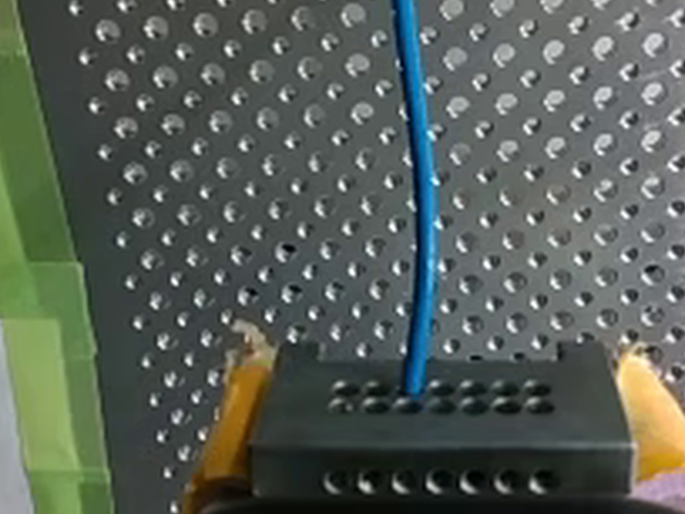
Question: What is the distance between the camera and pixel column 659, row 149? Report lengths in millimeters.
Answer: The distance between the lens and pixel column 659, row 149 is 413 millimetres.

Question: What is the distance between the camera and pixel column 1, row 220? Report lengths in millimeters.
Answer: The distance between the lens and pixel column 1, row 220 is 456 millimetres.

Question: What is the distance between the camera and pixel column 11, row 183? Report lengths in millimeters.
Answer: The distance between the lens and pixel column 11, row 183 is 449 millimetres.

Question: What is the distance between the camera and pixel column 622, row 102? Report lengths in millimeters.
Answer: The distance between the lens and pixel column 622, row 102 is 407 millimetres.

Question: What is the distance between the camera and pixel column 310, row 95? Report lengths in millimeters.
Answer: The distance between the lens and pixel column 310, row 95 is 420 millimetres.

